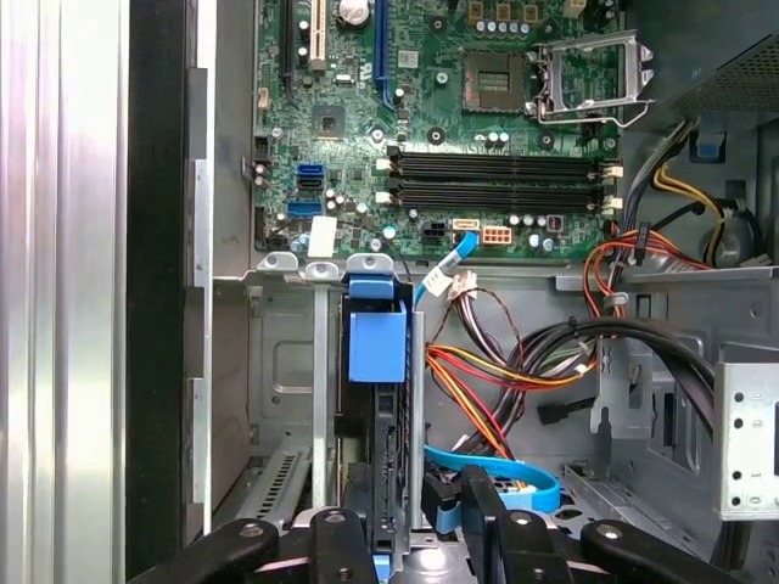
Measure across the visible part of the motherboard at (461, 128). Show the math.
Real size ≈ 24.2 cm
Endpoints: (255, 127), (618, 130)
Size in the image = √((618 - 255)² + (130 - 127)²) = 363 px
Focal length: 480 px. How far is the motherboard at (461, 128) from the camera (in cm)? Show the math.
Distance from the camera = focal length × real size / size in the image = 480 × 24.2 / 363 = 32.0 cm
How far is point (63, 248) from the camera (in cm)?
33.0
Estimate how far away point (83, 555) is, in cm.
33.4
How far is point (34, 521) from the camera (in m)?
0.331
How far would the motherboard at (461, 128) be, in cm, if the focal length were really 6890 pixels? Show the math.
Distance from the camera = focal length × real size / size in the image = 6890 × 24.2 / 363 = 459.3 cm
